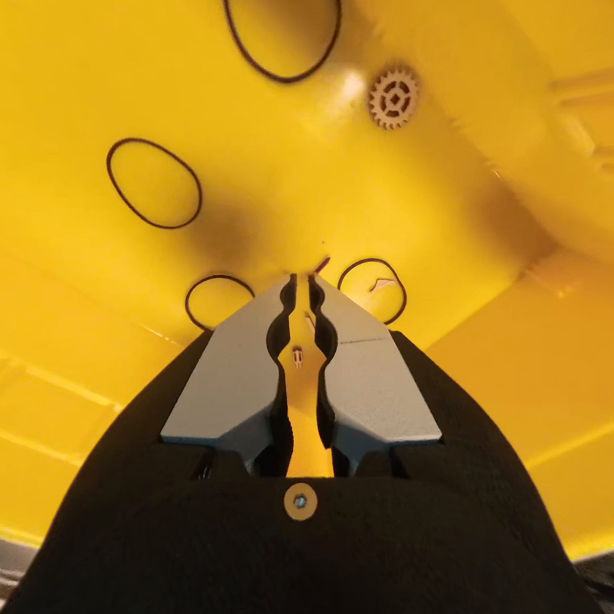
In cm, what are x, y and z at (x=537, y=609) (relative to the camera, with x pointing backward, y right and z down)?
(-4.0, 3.1, 4.1)

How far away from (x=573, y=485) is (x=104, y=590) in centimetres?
13.7

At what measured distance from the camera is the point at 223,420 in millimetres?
68

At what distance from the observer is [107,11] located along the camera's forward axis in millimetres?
101

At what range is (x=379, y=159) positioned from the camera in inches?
4.94

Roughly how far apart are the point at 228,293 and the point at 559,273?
16.8 centimetres

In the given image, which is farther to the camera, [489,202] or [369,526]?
[489,202]

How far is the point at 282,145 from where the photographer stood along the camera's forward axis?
12.3 cm

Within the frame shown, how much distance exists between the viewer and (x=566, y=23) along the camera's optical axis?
0.057 meters

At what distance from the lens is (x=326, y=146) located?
0.403 feet

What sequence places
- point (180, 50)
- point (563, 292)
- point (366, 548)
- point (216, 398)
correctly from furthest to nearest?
point (563, 292)
point (180, 50)
point (216, 398)
point (366, 548)

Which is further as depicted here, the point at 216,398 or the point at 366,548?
the point at 216,398

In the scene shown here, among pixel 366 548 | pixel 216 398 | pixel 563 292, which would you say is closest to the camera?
pixel 366 548

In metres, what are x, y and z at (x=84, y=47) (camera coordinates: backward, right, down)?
(-0.106, -0.085, -0.099)

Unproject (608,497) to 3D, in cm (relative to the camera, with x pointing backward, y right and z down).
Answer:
(-9.4, 9.6, 6.1)

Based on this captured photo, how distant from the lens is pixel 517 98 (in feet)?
0.272

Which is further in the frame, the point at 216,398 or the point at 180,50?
the point at 180,50

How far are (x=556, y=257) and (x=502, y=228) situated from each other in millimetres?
32

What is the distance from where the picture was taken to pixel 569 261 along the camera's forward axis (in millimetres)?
139

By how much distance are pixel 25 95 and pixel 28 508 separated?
0.525ft

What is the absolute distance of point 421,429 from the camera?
67mm

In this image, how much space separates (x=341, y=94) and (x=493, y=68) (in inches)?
2.13

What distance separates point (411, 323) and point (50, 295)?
0.201 m
